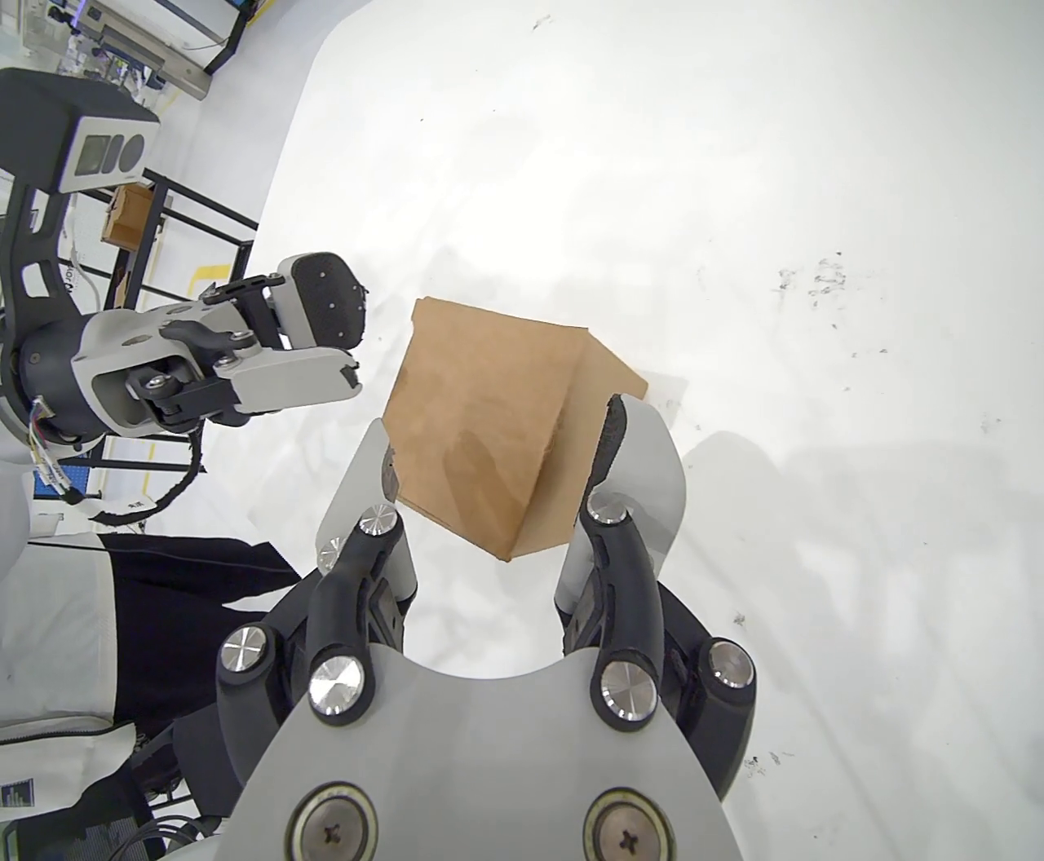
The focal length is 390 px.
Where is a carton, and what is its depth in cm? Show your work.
Pixel: (489, 365)
Endpoints: (438, 523), (544, 322)
Size in the image = √((544 - 438)² + (523 - 322)²) = 227 px
Real size ≈ 7.9 cm
Depth = focal length · real size / size in the image = 390 · 7.9 / 227 = 13.6 cm
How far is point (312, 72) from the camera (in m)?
0.469
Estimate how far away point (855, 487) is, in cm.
13.4
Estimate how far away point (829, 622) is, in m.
0.133
